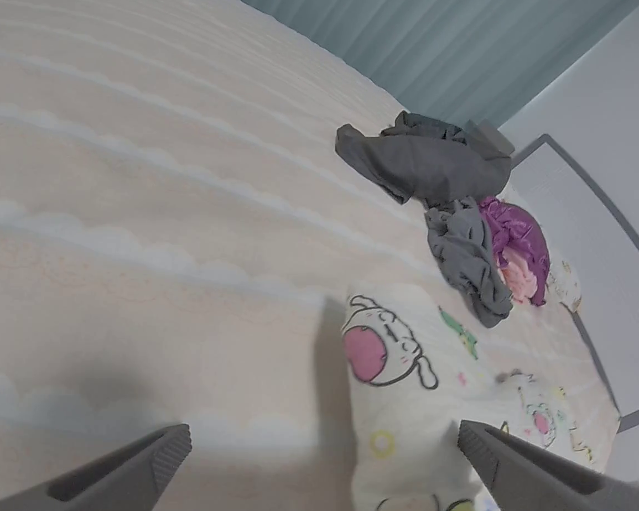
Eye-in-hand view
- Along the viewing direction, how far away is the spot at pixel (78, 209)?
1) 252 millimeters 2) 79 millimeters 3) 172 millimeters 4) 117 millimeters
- 4) 117 millimeters
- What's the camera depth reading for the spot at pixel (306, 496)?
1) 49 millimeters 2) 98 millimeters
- 2) 98 millimeters
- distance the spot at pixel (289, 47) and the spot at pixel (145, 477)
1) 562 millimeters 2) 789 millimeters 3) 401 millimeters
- 2) 789 millimeters
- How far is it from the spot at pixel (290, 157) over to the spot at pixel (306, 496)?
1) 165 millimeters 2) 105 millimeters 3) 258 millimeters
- 3) 258 millimeters
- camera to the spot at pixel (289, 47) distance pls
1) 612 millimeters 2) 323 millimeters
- 1) 612 millimeters
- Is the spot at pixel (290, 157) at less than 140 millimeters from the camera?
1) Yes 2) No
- 2) No
